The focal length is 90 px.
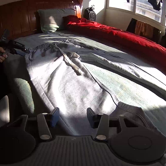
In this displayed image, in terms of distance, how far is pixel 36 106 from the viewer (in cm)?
25.5

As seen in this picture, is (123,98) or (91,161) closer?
(91,161)

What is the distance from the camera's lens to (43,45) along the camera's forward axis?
55.9 cm

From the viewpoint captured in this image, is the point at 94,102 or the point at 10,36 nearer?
the point at 94,102

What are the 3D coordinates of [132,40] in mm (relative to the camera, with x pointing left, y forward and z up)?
(-446, 702, 377)

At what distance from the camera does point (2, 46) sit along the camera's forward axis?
0.965 ft

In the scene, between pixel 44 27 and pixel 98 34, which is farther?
pixel 44 27

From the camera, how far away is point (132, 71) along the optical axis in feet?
1.430

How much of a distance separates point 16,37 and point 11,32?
0.304 ft

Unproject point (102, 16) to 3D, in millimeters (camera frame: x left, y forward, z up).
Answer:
(-599, 2161, 1846)

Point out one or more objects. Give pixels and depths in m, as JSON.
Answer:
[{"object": "pillow", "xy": [51, 20], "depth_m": 1.021}, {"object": "pale drawstring", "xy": [72, 64], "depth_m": 0.425}, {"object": "red duvet", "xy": [121, 33], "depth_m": 0.804}, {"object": "backpack", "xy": [90, 14], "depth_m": 1.593}, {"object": "wooden headboard", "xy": [19, 19], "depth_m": 0.788}]

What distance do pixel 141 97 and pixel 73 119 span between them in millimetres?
262

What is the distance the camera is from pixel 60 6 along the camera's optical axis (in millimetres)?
1113

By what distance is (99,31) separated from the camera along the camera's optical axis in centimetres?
87.2

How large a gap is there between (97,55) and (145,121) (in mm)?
363

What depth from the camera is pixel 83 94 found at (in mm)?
303

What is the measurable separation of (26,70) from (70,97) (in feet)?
0.810

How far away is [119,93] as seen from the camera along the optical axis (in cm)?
32.1
